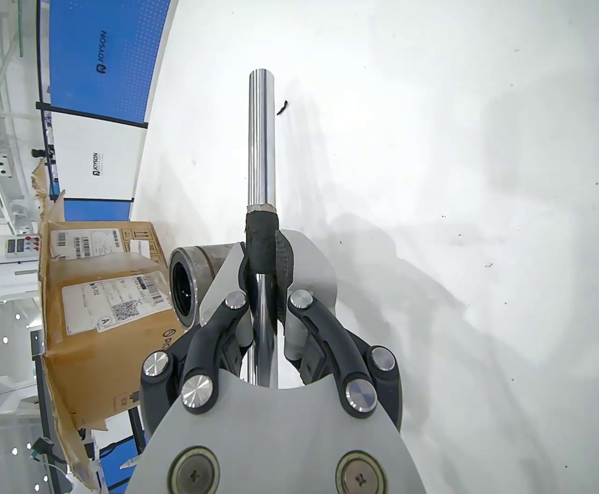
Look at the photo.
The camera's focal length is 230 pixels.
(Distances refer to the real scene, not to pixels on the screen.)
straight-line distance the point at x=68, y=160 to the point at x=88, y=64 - 1.23m
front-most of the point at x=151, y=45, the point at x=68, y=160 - the point at x=151, y=45
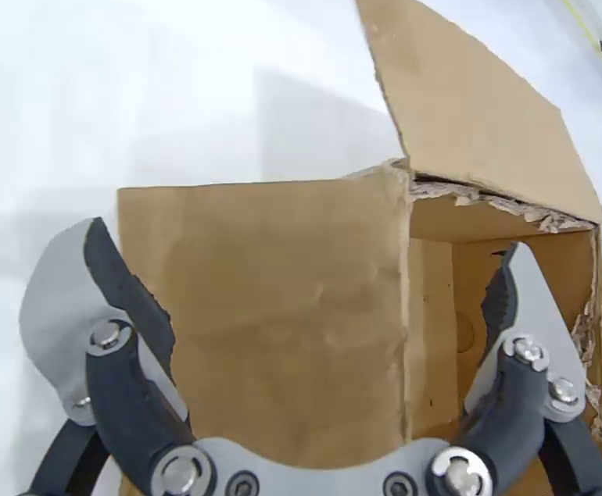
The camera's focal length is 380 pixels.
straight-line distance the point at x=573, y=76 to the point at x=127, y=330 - 3.92m
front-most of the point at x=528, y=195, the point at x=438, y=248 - the point at x=528, y=195
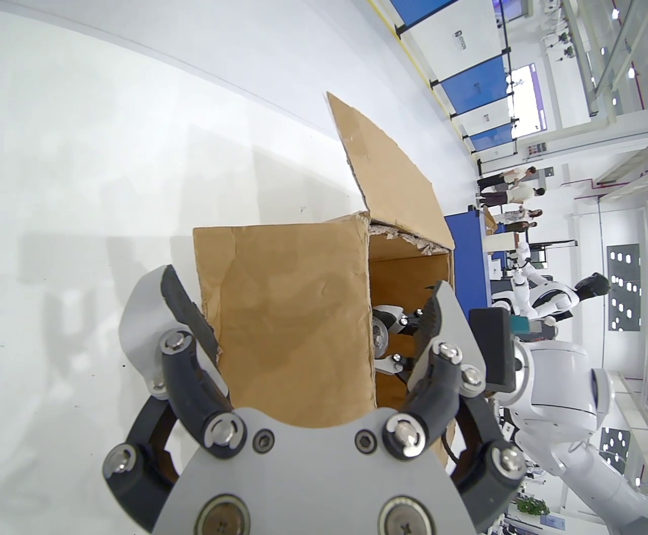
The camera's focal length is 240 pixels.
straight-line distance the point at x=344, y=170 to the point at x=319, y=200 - 0.11m
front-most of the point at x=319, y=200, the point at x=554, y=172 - the point at x=319, y=200
